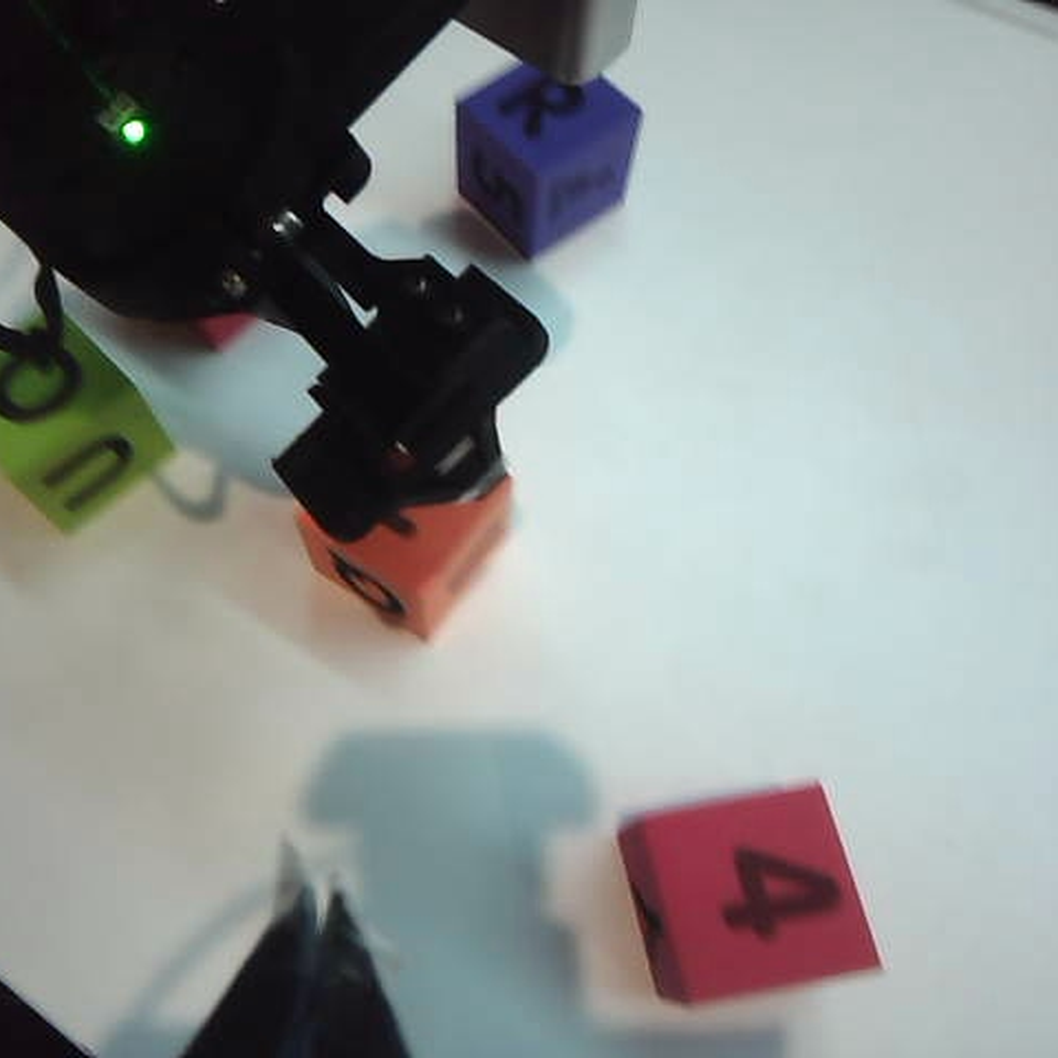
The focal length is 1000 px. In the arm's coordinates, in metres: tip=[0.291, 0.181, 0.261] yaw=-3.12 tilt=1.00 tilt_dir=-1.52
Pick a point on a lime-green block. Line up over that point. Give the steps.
Lime-green block: at (78, 452)
Going straight down, the gripper lands at: (424, 983)
Offset right in the image ≈ -0.119 m
Offset up in the image ≈ 0.161 m
Image right, in the arm's axes = (cos(yaw), sin(yaw)) = (cos(-3.12), sin(-3.12)) = (-1.000, -0.022)
Image up, in the arm's axes = (-sin(yaw), cos(yaw)) = (0.022, -1.000)
Move = offset right × image right + offset up × image up = -0.119 × (-1.000, -0.022) + 0.161 × (0.022, -1.000) = (0.123, -0.158) m
Goal = tip + move = (0.291, 0.181) + (0.123, -0.158) = (0.414, 0.023) m
Length of the move = √(0.123² + (-0.158)²) = 0.200 m
Lined up before moving (within 0.02 m)? 0.200 ≥ 0.02, so no
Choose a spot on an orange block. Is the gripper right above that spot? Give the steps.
Orange block: at (411, 574)
Going straight down, the gripper lands at: (424, 983)
Offset right in the image ≈ -0.004 m
Offset up in the image ≈ 0.111 m
Image right, in the arm's axes = (cos(yaw), sin(yaw)) = (cos(-3.12), sin(-3.12)) = (-1.000, -0.022)
Image up, in the arm's axes = (-sin(yaw), cos(yaw)) = (0.022, -1.000)
Move = offset right × image right + offset up × image up = -0.004 × (-1.000, -0.022) + 0.111 × (0.022, -1.000) = (0.006, -0.111) m
Goal = tip + move = (0.291, 0.181) + (0.006, -0.111) = (0.297, 0.070) m
Length of the move = √(0.006² + (-0.111)²) = 0.111 m
Lined up (within 0.02 m)? 0.111 ≥ 0.02, so no
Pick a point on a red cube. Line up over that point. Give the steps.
Red cube: at (748, 904)
Going straight down, the gripper lands at: (424, 983)
Offset right in the image ≈ 0.087 m
Offset up in the image ≈ 0.019 m
Image right, in the arm's axes = (cos(yaw), sin(yaw)) = (cos(-3.12), sin(-3.12)) = (-1.000, -0.022)
Image up, in the arm's axes = (-sin(yaw), cos(yaw)) = (0.022, -1.000)
Move = offset right × image right + offset up × image up = 0.087 × (-1.000, -0.022) + 0.019 × (0.022, -1.000) = (-0.087, -0.021) m
Goal = tip + move = (0.291, 0.181) + (-0.087, -0.021) = (0.204, 0.160) m
Length of the move = √((-0.087)² + (-0.021)²) = 0.089 m
Lined up before moving (within 0.02 m)? 0.089 ≥ 0.02, so no
